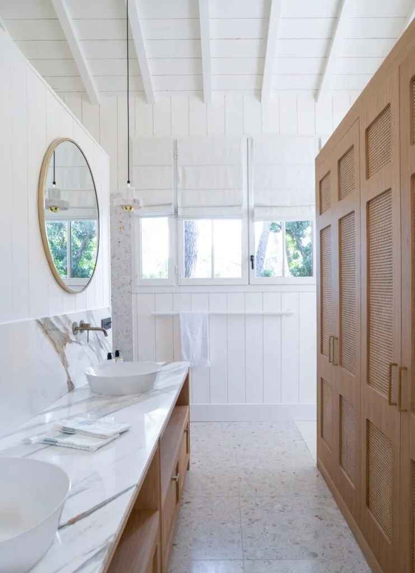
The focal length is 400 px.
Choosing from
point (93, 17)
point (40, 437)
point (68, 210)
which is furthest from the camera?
point (93, 17)

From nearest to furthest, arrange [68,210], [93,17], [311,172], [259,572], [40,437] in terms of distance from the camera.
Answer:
[40,437] → [259,572] → [68,210] → [93,17] → [311,172]

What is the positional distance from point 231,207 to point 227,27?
128cm

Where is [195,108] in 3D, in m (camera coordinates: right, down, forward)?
(-0.10, -1.51, 3.43)

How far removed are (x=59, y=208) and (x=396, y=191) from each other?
1372 millimetres

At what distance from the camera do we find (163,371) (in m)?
2.20

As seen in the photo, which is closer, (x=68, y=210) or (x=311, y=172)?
(x=68, y=210)

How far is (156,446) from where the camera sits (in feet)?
4.13

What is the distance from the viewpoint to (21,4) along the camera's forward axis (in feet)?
8.57

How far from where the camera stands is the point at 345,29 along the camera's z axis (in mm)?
2777

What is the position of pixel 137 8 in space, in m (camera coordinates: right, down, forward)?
(-0.45, -1.79, 2.60)

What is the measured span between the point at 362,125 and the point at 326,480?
1.90m

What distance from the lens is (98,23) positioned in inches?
107

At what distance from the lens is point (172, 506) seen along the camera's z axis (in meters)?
1.72

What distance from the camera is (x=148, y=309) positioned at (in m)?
3.46

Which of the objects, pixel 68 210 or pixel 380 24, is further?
pixel 380 24

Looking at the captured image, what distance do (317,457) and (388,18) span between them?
292 cm

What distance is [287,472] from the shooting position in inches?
98.1

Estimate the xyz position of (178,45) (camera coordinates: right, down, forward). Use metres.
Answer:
(-0.20, -1.73, 2.90)

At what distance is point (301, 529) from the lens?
6.23 feet

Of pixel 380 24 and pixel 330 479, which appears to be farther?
pixel 380 24

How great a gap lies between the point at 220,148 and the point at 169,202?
2.06ft

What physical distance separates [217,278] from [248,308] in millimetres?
361
